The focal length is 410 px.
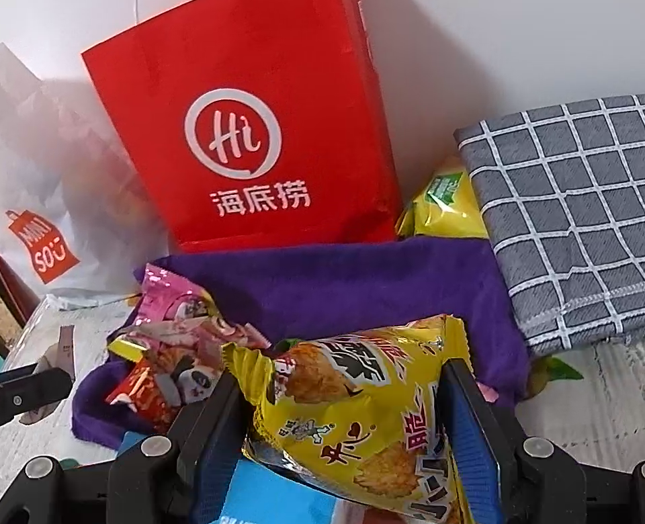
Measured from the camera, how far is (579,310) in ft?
0.828

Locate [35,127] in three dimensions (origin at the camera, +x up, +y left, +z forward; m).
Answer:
(0.130, 0.282, 0.319)

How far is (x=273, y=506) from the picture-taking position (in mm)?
185

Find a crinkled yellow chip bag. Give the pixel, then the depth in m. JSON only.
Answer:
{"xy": [367, 422], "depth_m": 0.094}

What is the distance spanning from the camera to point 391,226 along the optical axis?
0.365m

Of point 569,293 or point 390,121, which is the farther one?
point 390,121

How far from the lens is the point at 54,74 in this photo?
401 millimetres

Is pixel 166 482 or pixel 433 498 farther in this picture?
pixel 433 498

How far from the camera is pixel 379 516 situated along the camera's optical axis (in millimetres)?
218

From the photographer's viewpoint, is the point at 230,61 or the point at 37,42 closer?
the point at 230,61

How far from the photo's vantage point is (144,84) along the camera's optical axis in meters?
0.296

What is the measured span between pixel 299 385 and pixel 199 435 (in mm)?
26

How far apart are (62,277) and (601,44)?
63.6 cm

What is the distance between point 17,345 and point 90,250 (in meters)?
0.224

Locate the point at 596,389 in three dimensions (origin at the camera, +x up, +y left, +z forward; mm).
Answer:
(-90, -190, 233)

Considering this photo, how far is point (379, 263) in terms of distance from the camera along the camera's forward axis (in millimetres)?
357

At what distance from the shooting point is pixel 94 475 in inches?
2.74

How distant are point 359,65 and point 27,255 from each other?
0.430 meters
